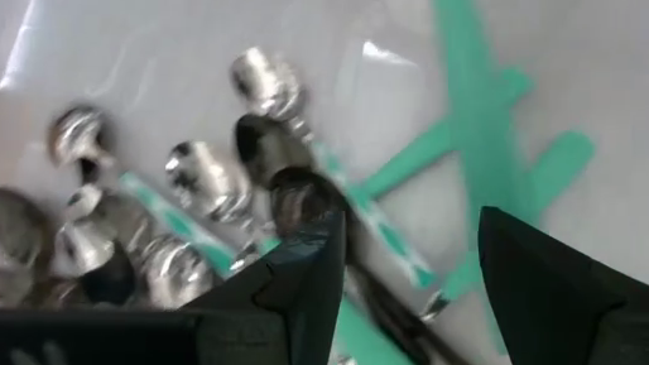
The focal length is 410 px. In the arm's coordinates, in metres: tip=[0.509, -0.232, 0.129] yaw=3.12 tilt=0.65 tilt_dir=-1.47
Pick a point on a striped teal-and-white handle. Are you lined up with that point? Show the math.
Striped teal-and-white handle: pixel (410, 262)
Where the gripper would land, going straight down: (411, 256)
Gap right in the image: about 0.000 m
Gap up in the image: about -0.002 m
Image right, in the arm's axes = (cos(yaw), sin(yaw)) = (cos(3.12), sin(3.12)) = (-1.000, 0.022)
Image up, in the arm's axes = (-sin(yaw), cos(yaw)) = (-0.022, -1.000)
Move = gap right * image right + gap up * image up = 0.000 * (-1.000, 0.022) + (-0.002) * (-0.022, -1.000) = (0.000, 0.002) m
Goal = tip + move = (0.509, -0.232) + (0.000, 0.002) = (0.509, -0.230) m
Distance to move = sqrt(0.000^2 + 0.002^2) = 0.002 m
Lined up (within 0.02 m)? 0.002 < 0.02, so yes
